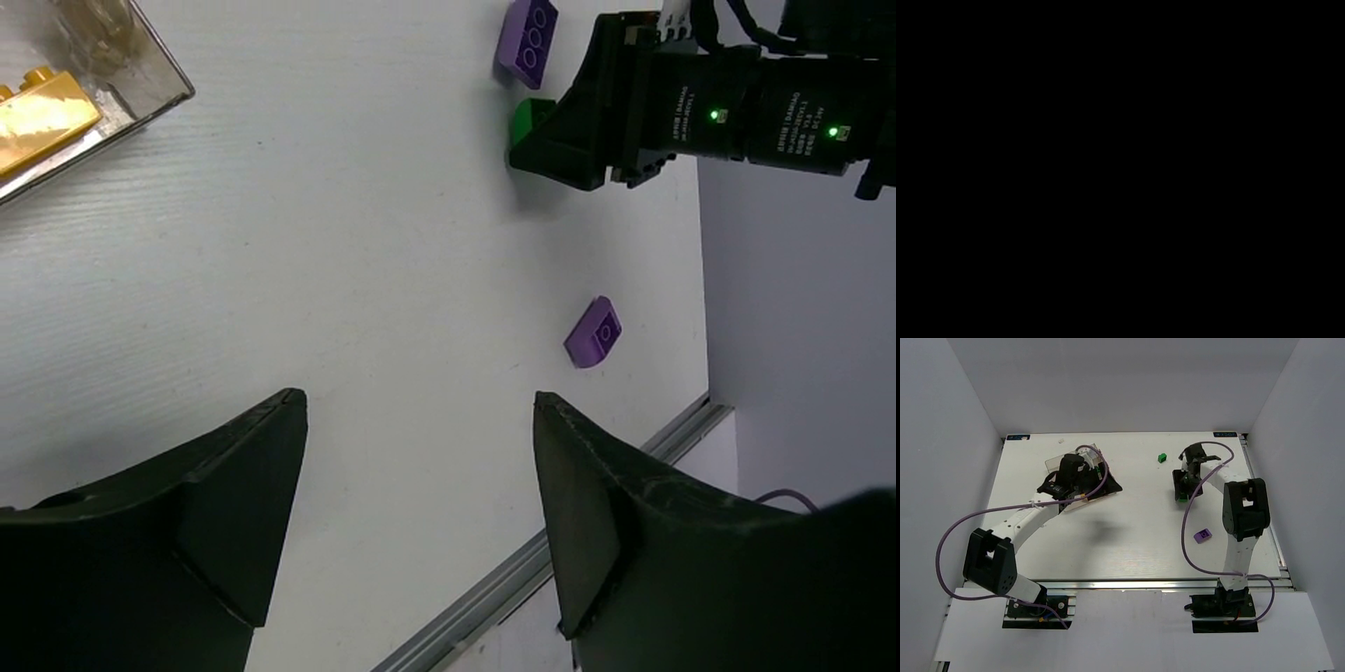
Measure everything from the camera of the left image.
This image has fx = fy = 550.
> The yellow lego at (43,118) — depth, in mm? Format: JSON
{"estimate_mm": 198}
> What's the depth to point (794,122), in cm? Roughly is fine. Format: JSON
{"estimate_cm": 28}
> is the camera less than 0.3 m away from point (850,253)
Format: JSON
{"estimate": false}
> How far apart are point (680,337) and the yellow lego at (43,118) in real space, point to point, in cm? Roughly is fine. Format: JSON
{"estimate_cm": 61}
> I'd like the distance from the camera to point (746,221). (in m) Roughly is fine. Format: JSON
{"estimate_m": 0.66}
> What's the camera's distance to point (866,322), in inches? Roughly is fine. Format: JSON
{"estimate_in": 24}
